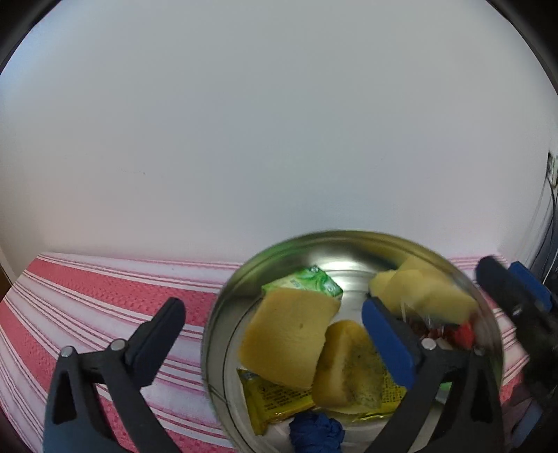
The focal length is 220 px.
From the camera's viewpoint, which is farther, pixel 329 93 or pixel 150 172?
pixel 150 172

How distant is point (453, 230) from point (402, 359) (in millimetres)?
315

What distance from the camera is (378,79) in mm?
163

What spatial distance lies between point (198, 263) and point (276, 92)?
0.809ft

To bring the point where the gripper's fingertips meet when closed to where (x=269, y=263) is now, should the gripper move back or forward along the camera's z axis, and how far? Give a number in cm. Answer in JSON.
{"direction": "forward", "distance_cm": 8.4}

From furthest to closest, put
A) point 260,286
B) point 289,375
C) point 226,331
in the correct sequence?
point 260,286, point 226,331, point 289,375

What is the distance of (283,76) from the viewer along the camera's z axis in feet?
0.568

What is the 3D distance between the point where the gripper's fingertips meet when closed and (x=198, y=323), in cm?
12.9

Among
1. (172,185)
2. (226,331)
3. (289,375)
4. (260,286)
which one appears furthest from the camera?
(172,185)

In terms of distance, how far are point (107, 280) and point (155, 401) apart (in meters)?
0.218

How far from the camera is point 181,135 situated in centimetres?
21.4

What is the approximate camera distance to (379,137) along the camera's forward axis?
0.202 metres

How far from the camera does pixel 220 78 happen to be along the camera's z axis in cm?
17.6

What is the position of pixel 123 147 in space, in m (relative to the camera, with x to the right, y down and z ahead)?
(-0.209, -0.127, 0.219)

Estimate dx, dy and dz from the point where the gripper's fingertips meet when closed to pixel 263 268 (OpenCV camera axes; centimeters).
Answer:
(-1.2, -0.7, 8.1)

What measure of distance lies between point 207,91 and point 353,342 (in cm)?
26.8

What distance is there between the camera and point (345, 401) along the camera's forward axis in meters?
0.096

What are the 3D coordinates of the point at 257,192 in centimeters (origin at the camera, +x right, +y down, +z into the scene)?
(-2.2, -5.7, 25.4)

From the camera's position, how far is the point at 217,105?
194mm

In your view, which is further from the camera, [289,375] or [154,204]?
[154,204]

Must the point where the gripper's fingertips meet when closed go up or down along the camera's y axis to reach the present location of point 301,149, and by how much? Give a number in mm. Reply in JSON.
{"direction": "up", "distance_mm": 135}

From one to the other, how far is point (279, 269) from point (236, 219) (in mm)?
96

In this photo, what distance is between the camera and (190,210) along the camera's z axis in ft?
0.891

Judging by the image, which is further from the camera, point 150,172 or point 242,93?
point 150,172

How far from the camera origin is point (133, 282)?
0.260 metres

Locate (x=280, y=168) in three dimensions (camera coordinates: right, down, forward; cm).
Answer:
(0.5, -8.1, 23.5)

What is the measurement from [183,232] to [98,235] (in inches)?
8.08
